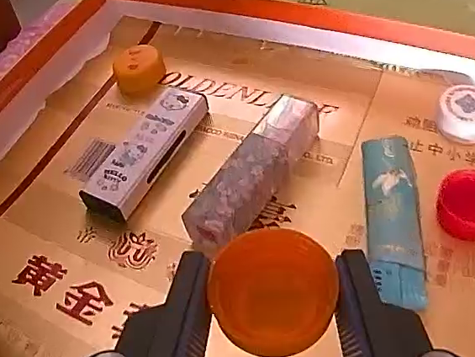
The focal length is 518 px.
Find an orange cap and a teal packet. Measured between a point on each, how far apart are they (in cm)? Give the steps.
Orange cap: at (274, 289), depth ≈ 10.8 cm
Teal packet: at (391, 210), depth ≈ 20.3 cm
Difference across the image ≈ 4.7 cm
Depth difference = 20.3 - 10.8 = 9.5 cm
Total distance = sqrt(difference across the image^2 + depth difference^2) = sqrt(4.7^2 + 9.5^2) = 10.6 cm
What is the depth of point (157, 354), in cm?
7.9
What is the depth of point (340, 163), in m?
0.239
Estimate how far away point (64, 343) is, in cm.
17.4
